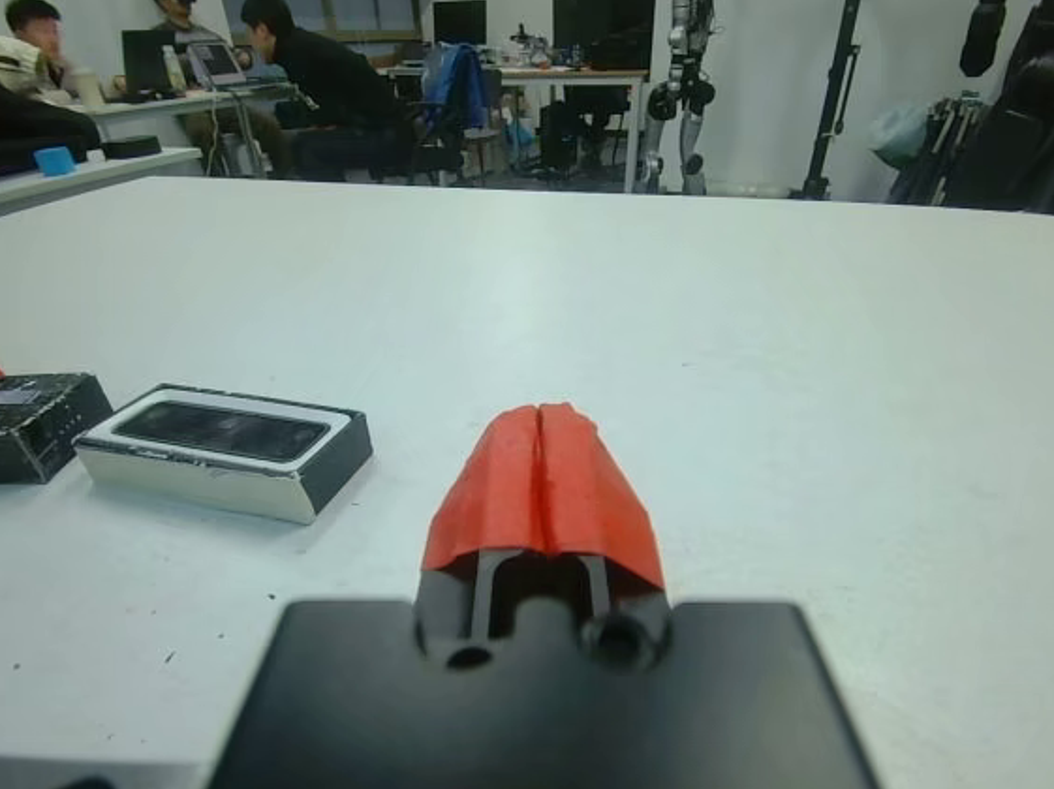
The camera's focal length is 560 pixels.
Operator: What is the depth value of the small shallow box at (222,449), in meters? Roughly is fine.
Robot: About 0.21 meters.
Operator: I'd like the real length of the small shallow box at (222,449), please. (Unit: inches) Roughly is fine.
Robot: About 4 inches.
